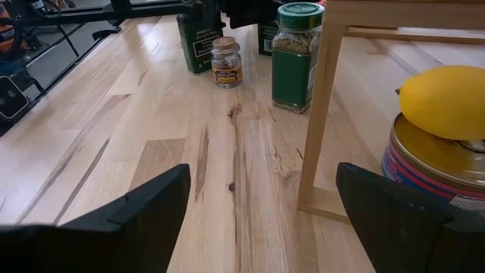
(1) With x counting up from the image's left edge, would assigning the cork stopper's x to the yellow lemon by mistake give an x that is too small or too large?
Solution: Too small
(2) If this photo were flipped upside down, would the yellow lemon appear below the cork stopper?
Solution: No
(3) If the cork stopper and the yellow lemon were swept leftward together in the camera's view, which of the yellow lemon or the cork stopper would be at the back, liable to be bumped from behind?
Solution: The yellow lemon
(4) If the camera's view of one object were obstructed by the other after lining them up, which would be doing the obstructing, the cork stopper or the yellow lemon?
Solution: The yellow lemon
